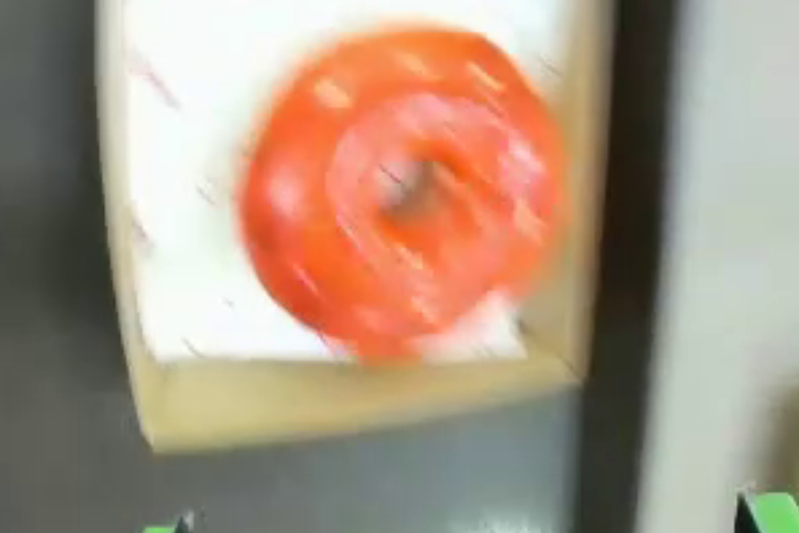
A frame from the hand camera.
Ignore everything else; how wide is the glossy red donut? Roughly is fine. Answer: 4 inches
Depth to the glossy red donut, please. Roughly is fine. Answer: 10 inches
